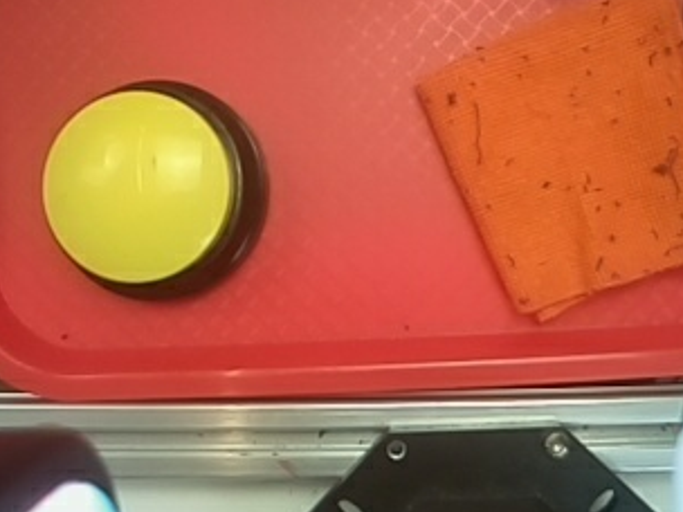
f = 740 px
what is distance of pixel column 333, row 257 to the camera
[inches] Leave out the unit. 11.9
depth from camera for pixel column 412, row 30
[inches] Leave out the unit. 11.8
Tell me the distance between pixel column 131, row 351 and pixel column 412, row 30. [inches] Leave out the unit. 6.9
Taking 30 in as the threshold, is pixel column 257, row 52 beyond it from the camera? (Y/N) N
